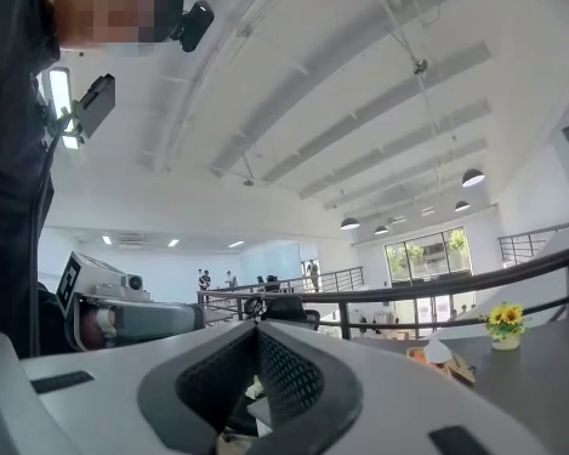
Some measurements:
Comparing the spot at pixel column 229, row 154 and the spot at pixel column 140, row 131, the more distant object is the spot at pixel column 229, row 154.
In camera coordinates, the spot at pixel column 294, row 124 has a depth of 3.2 m.
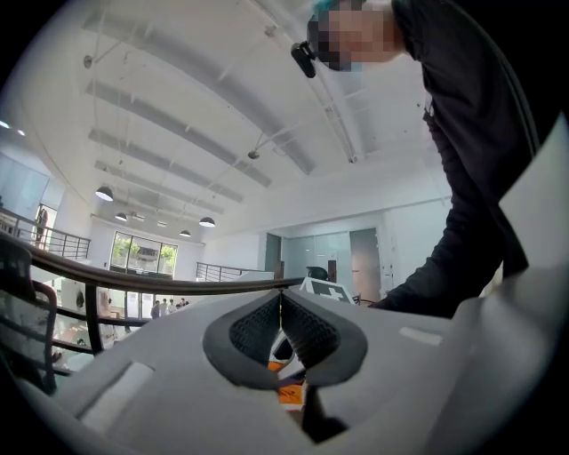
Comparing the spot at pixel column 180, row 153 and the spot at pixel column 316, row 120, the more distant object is the spot at pixel column 180, row 153.
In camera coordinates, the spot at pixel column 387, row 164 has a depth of 2.3 m.
